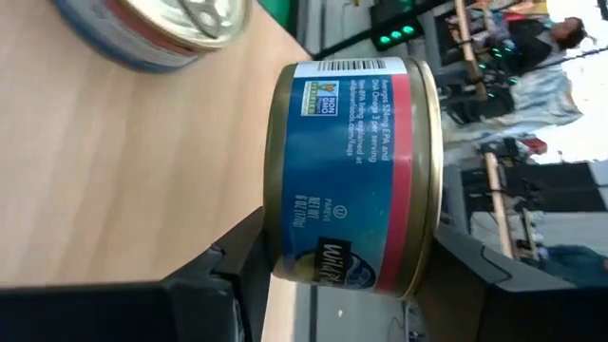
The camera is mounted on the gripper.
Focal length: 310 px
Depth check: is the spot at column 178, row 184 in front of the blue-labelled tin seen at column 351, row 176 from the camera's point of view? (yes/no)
no
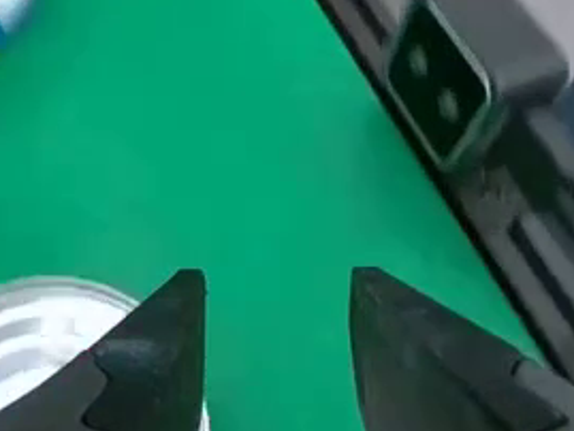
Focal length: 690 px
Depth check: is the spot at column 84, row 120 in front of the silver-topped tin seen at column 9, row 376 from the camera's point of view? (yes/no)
no
